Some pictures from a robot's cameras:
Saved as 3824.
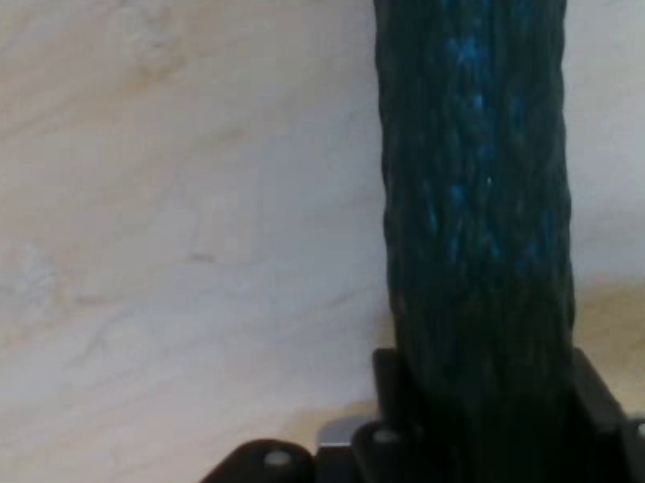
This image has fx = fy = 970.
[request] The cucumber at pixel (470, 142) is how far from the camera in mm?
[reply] The depth is 151 millimeters.
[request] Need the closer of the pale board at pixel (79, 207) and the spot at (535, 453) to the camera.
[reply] It's the spot at (535, 453).
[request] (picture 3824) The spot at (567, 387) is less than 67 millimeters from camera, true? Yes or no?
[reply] No.
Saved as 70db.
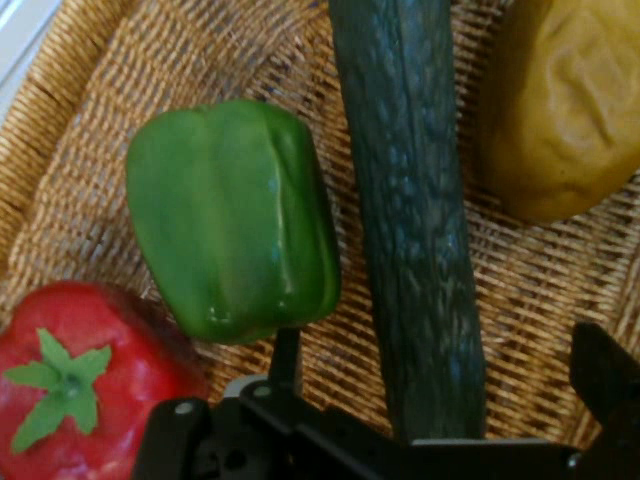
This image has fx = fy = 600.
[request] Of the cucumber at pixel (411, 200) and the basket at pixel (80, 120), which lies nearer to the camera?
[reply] That would be the cucumber.
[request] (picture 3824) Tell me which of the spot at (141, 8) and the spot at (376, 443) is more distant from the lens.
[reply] The spot at (141, 8) is more distant.
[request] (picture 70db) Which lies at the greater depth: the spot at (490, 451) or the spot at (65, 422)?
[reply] The spot at (65, 422) is further away.
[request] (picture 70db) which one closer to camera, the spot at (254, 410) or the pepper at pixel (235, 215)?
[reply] The spot at (254, 410) is nearer.
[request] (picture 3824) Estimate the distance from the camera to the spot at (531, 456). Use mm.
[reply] About 157 millimeters.
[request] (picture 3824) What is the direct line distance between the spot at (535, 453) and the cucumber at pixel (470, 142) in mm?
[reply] Close to 51 millimeters.
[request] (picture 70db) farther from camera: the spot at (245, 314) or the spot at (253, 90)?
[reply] It would be the spot at (253, 90).
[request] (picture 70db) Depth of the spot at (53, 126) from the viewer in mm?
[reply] Roughly 225 millimeters.
